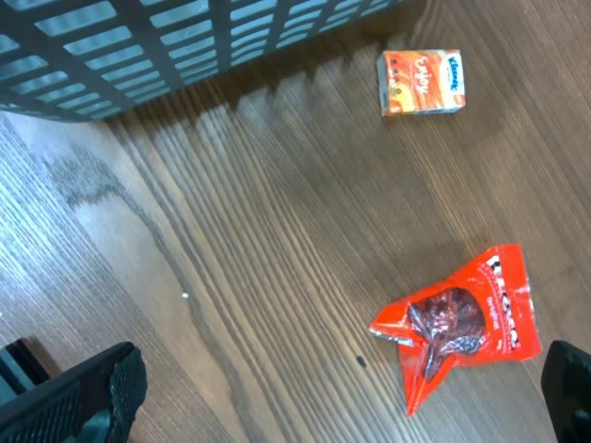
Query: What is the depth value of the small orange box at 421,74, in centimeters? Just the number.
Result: 34.6
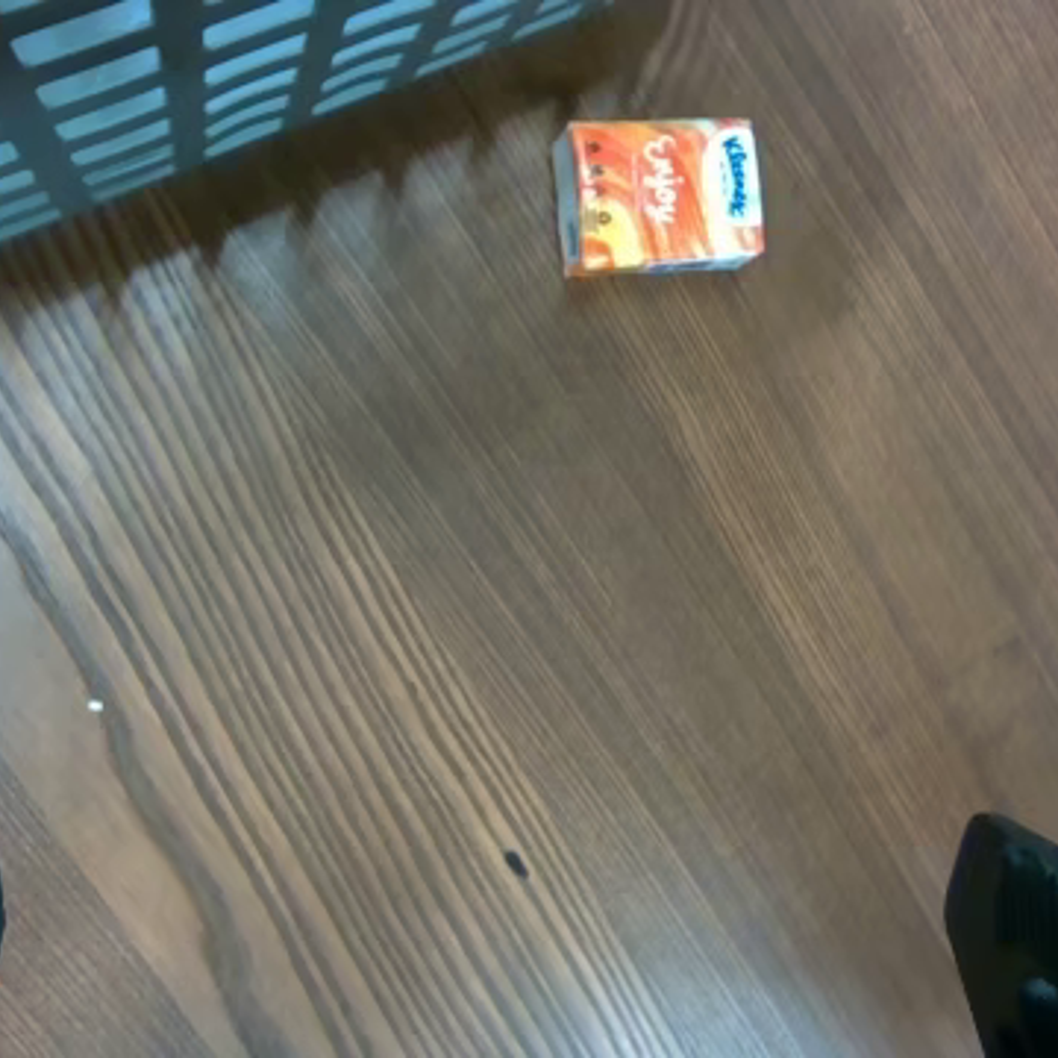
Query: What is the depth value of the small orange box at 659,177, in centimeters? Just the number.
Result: 34.6
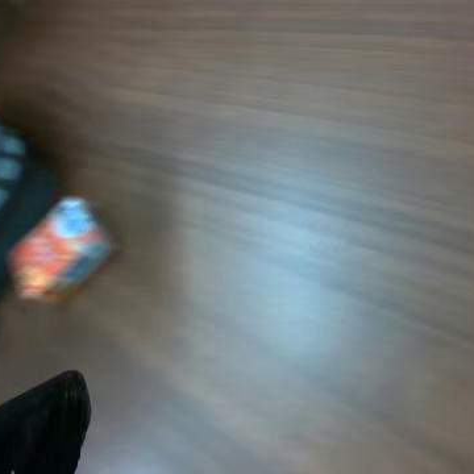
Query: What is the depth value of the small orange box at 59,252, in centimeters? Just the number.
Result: 32.3
